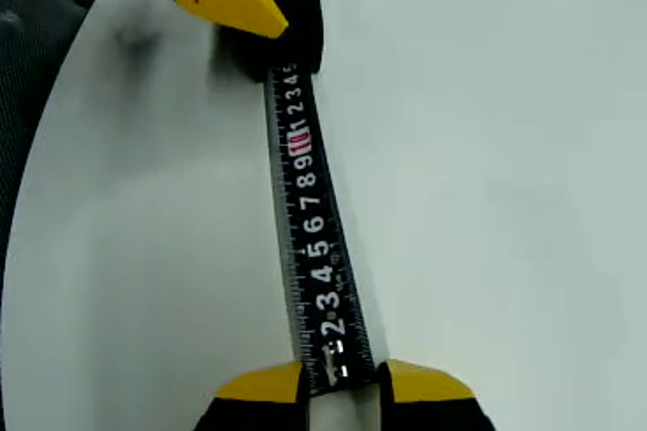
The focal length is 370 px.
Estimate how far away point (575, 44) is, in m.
0.213
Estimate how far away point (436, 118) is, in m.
0.180
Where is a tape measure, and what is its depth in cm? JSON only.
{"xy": [324, 303], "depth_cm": 12.4}
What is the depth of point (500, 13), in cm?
22.6
